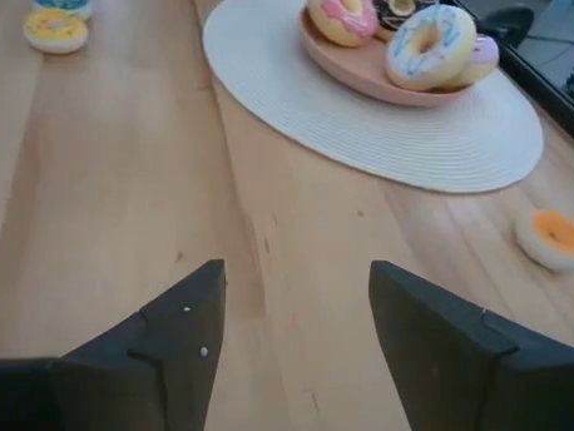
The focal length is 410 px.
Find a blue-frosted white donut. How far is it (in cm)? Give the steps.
Pixel: (431, 46)
Edges: (404, 22), (457, 74)
Span in pixels = √((457 − 404)² + (74 − 22)²) = 74 px
Physical span ≈ 7.1 cm
Distance from the camera = focal length × physical span ÷ span in pixels = 410 × 7.1 ÷ 74 = 39.3 cm
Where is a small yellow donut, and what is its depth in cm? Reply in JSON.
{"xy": [55, 29], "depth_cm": 32.9}
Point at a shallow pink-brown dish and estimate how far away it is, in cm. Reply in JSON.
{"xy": [352, 65], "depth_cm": 40.5}
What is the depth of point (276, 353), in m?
0.210
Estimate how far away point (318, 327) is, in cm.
22.4
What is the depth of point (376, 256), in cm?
26.7
